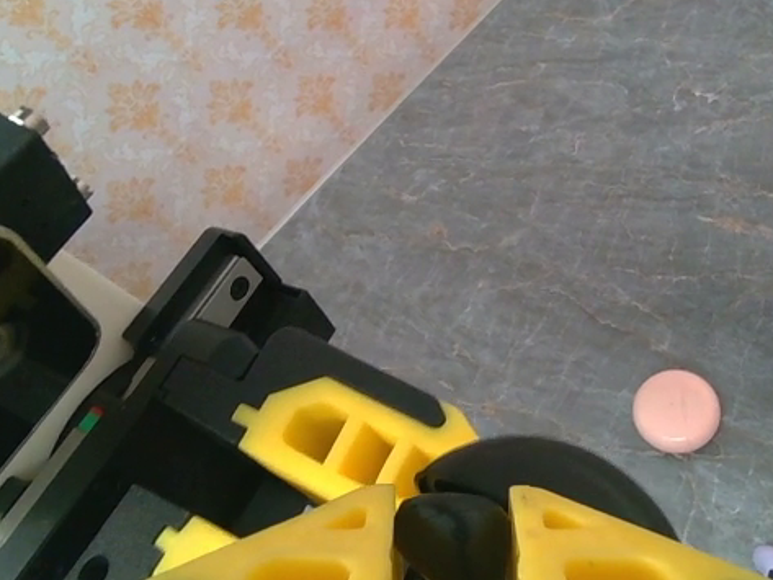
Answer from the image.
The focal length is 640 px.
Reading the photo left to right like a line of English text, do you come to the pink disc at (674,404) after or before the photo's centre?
after
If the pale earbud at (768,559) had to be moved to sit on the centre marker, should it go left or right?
left
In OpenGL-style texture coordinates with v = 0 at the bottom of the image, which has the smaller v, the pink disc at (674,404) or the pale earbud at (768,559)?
the pale earbud
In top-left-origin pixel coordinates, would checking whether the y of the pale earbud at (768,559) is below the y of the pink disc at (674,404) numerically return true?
no
